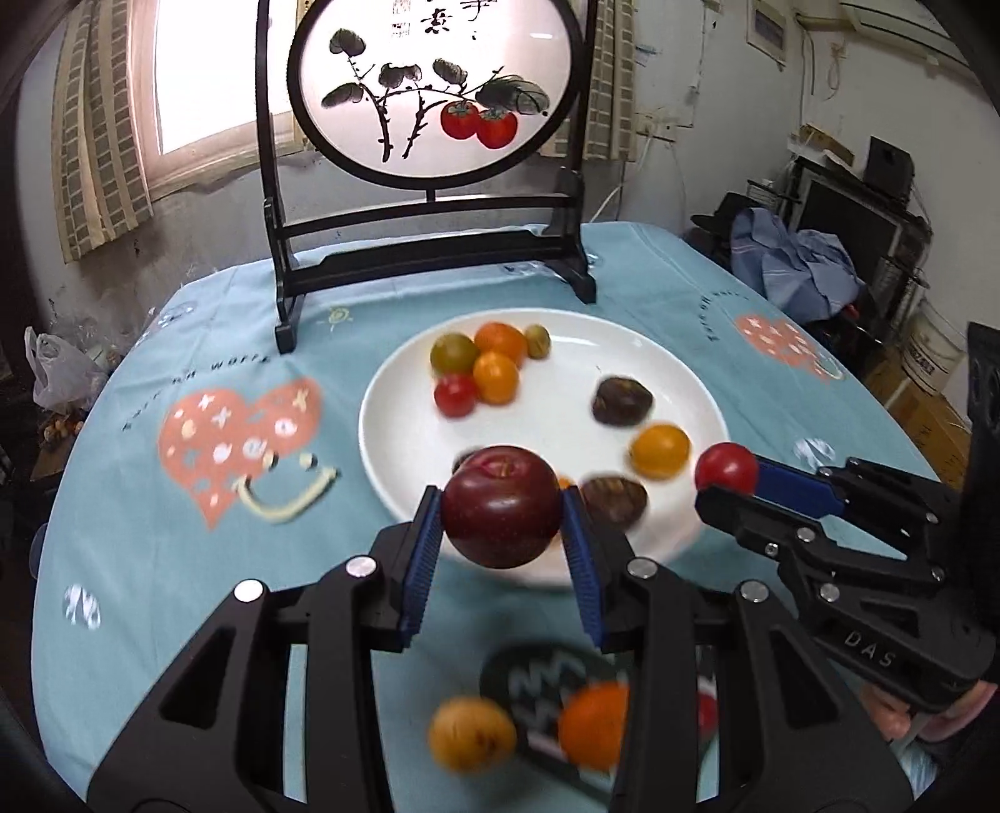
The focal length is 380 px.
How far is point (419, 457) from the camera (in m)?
0.251
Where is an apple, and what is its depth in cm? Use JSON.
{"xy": [501, 513], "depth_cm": 10.3}
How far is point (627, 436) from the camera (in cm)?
27.3
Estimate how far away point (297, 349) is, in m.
0.339
